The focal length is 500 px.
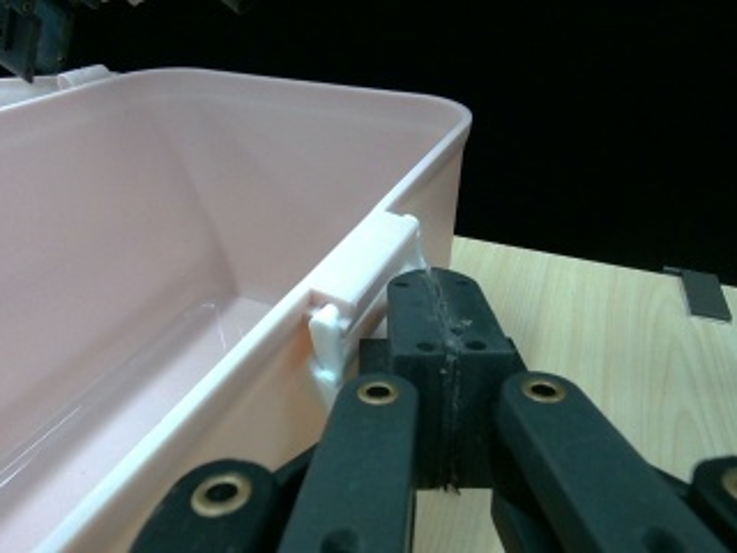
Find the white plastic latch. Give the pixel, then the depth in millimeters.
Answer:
[362, 282], 84 millimeters

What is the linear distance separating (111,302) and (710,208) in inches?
30.13

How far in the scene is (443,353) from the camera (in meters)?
0.075

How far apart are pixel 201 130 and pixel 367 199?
0.299 ft

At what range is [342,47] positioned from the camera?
0.814 metres

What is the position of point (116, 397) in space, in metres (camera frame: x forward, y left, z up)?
(0.239, 0.118, -0.057)

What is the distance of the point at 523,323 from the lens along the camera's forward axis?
279 millimetres

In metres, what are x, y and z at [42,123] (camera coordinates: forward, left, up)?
(0.197, 0.126, 0.059)

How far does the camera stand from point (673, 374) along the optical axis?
0.245 m

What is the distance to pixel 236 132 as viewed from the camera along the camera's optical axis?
240mm

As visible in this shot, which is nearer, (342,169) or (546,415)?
(546,415)

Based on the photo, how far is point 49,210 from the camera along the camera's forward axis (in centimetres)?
20.7

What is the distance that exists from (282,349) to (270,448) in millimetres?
19

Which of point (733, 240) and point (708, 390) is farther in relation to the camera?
point (733, 240)

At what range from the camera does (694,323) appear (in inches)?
10.83

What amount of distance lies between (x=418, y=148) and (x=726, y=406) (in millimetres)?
189

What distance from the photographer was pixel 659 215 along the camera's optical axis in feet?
2.384

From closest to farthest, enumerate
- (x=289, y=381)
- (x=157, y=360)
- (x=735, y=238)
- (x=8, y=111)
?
(x=289, y=381)
(x=8, y=111)
(x=157, y=360)
(x=735, y=238)
